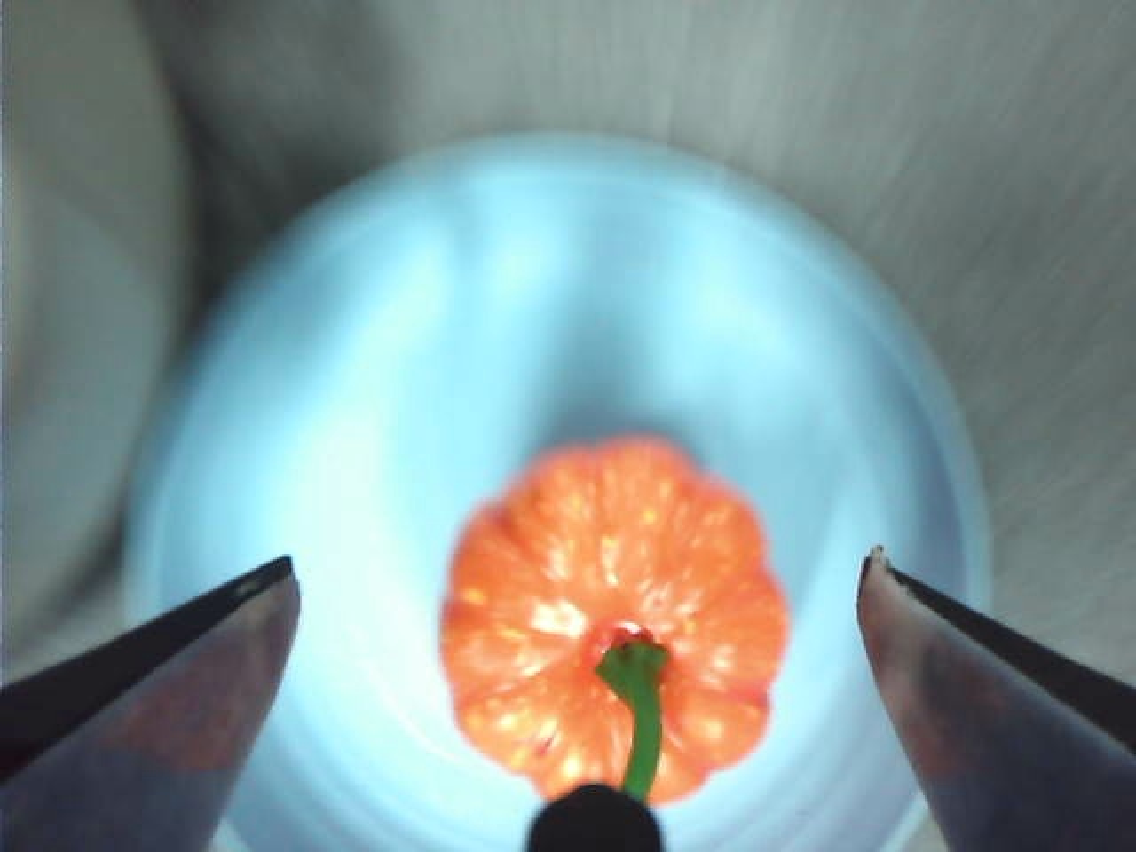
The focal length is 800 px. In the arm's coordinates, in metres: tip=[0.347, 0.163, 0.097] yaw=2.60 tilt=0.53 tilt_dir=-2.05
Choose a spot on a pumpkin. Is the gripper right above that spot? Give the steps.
Pumpkin: pixel (613, 613)
Where the gripper would land: (584, 573)
Offset right in the picture ≈ 0.005 m
Offset up in the picture ≈ -0.007 m
Picture right, in the arm's axes = (cos(yaw), sin(yaw)) = (cos(2.60), sin(2.60)) = (-0.857, 0.516)
Picture up, in the arm's axes = (-sin(yaw), cos(yaw)) = (-0.516, -0.857)
Move = offset right · picture right + offset up · picture up = 0.005 · (-0.857, 0.516) + (-0.007) · (-0.516, -0.857) = (-0.001, 0.009) m
Target = tip + move = (0.347, 0.163) + (-0.001, 0.009) = (0.346, 0.172) m
Distance to move = √((-0.001)² + 0.009²) = 0.009 m
Lined up (within 0.02 m)? 0.009 < 0.02, so yes
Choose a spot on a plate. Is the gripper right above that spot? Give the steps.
Plate: pixel (357, 355)
Where the gripper would land: (584, 573)
Offset right in the picture ≈ -0.063 m
Offset up in the picture ≈ 0.056 m
Picture right, in the arm's axes = (cos(yaw), sin(yaw)) = (cos(2.60), sin(2.60)) = (-0.857, 0.516)
Picture up, in the arm's axes = (-sin(yaw), cos(yaw)) = (-0.516, -0.857)
Move = offset right · picture right + offset up · picture up = -0.063 · (-0.857, 0.516) + 0.056 · (-0.516, -0.857) = (0.025, -0.081) m
Target = tip + move = (0.347, 0.163) + (0.025, -0.081) = (0.372, 0.082) m
Distance to move = √(0.025² + (-0.081)²) = 0.085 m
Lined up (within 0.02 m)? 0.085 ≥ 0.02, so no
